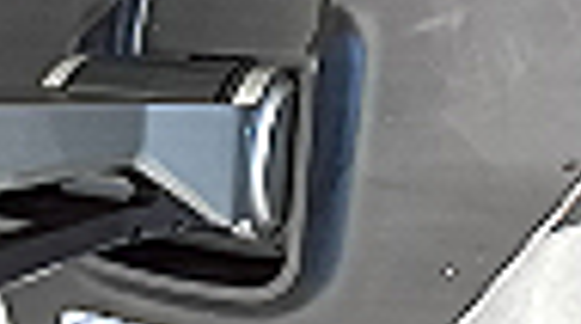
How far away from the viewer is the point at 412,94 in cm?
38.9

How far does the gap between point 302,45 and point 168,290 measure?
0.23m

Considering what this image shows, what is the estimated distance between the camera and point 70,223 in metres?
0.26

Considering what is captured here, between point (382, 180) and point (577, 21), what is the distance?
171mm

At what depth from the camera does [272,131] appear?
1.150 feet

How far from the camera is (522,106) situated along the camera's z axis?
0.37 metres

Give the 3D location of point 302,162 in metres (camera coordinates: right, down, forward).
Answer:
(0.009, 0.000, 0.381)

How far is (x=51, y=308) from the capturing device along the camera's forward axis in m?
0.51

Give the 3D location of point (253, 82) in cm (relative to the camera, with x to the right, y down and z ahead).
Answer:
(-2.3, -5.1, 35.1)

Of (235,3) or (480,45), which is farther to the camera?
(235,3)

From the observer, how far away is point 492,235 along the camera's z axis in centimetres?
36.7

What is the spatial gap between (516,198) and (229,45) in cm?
26.5

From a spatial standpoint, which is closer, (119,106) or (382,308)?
(119,106)

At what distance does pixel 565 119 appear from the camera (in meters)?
0.36

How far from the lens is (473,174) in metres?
0.37

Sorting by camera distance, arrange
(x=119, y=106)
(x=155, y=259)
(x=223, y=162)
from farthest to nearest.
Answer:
(x=155, y=259)
(x=223, y=162)
(x=119, y=106)

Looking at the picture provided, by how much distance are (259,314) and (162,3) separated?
28.9cm

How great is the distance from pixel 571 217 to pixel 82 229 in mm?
314

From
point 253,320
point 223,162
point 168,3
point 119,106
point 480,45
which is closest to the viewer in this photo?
point 119,106

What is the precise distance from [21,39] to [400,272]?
404mm

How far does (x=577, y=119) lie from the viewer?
0.36 metres

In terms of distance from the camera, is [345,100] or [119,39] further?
[119,39]

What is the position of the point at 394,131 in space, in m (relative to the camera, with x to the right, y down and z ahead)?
(0.075, -0.022, 0.391)
